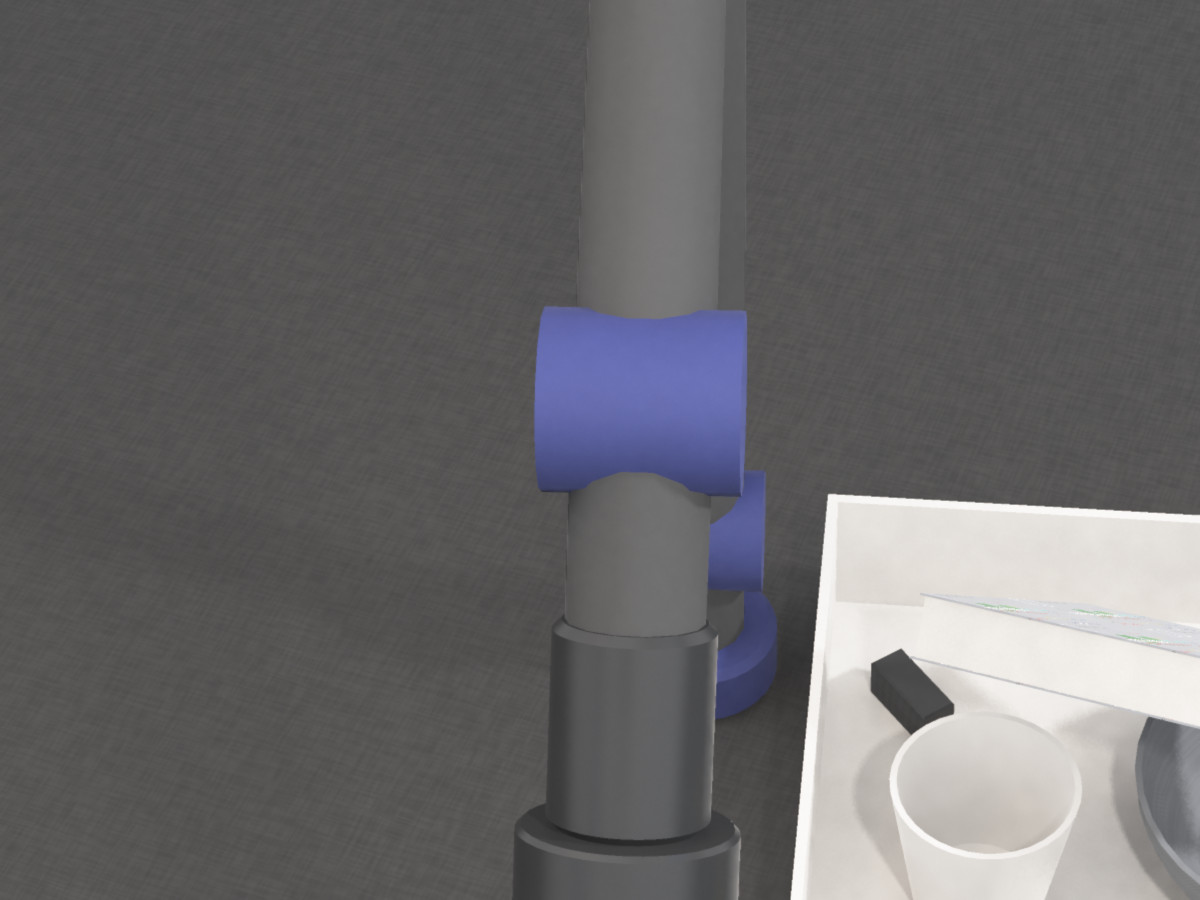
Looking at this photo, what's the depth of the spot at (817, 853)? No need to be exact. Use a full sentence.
From where the picture was taken, the spot at (817, 853) is about 1.6 meters away.

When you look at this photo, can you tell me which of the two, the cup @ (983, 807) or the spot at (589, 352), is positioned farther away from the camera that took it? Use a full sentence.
Of the two, the cup @ (983, 807) and the spot at (589, 352), the farther is the cup @ (983, 807).

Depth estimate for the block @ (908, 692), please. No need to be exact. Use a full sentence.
From the look of it, the block @ (908, 692) is 1.6 meters from the camera.

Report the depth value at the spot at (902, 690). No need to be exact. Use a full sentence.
The distance between the lens and the spot at (902, 690) is 1.6 meters.

